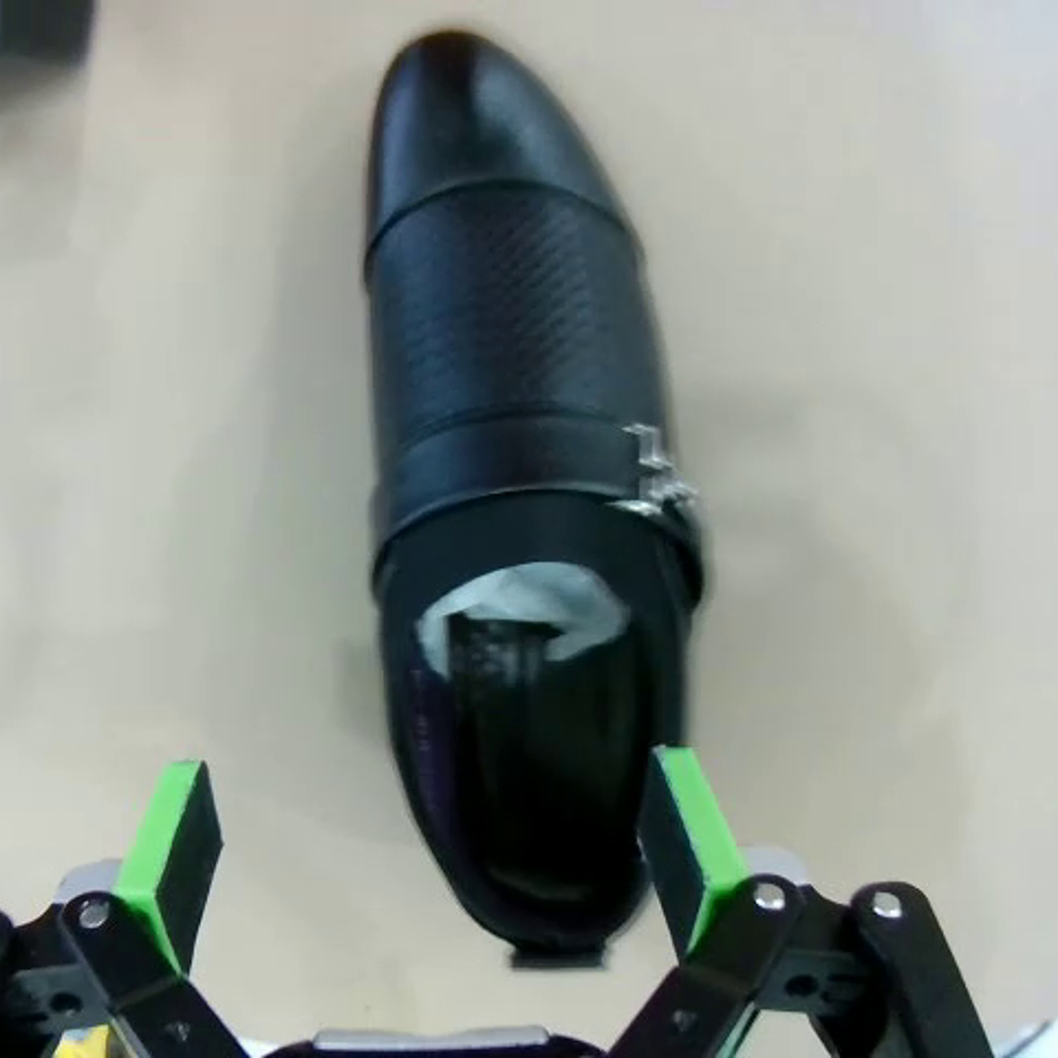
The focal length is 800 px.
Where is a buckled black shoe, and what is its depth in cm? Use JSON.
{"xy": [538, 560], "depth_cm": 16.5}
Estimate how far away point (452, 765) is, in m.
0.174
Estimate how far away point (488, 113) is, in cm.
21.1
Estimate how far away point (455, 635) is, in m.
0.171
